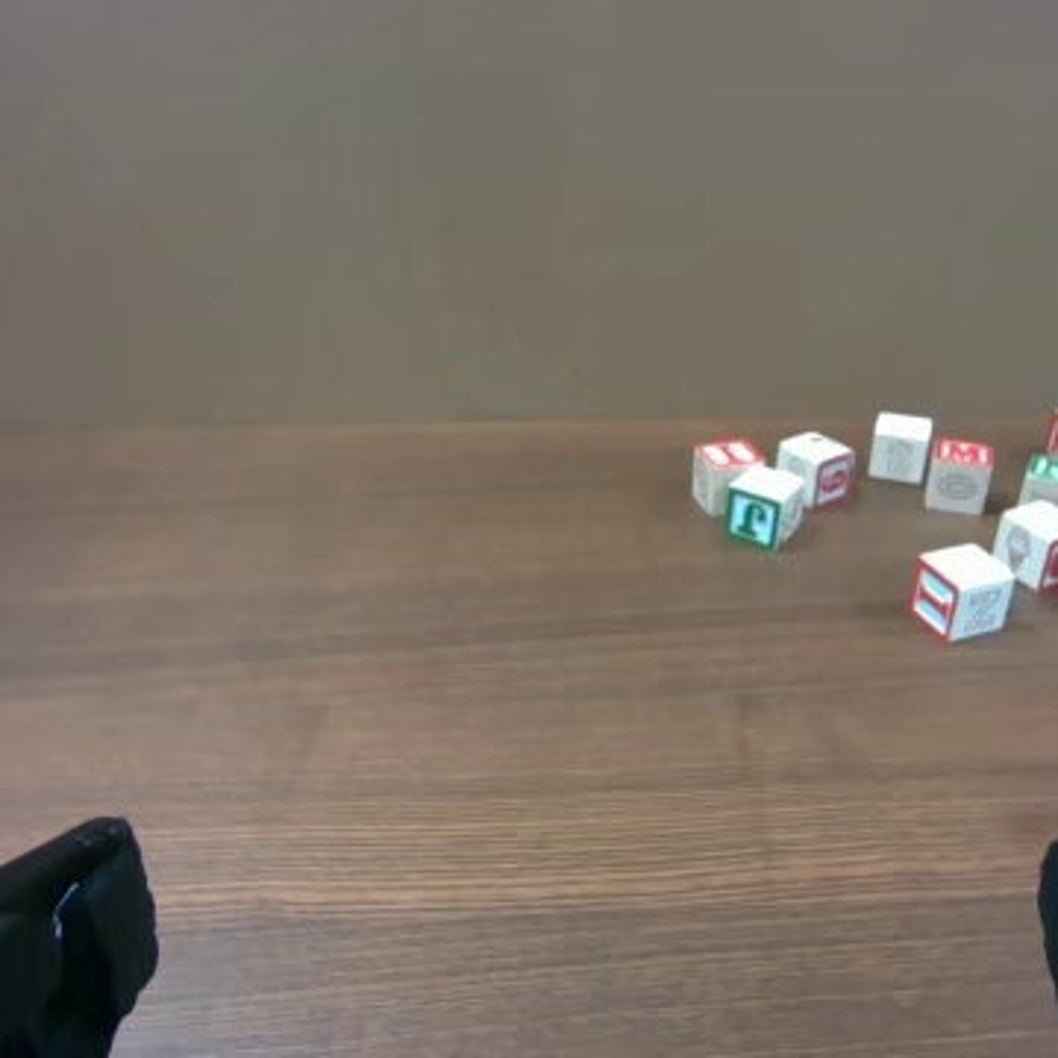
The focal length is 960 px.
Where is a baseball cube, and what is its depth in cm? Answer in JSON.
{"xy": [959, 586], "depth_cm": 40.8}
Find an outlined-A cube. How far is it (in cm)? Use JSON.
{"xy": [1044, 539], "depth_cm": 44.5}
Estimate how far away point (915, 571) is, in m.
0.469
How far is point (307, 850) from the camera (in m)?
0.317
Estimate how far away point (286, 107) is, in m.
0.528
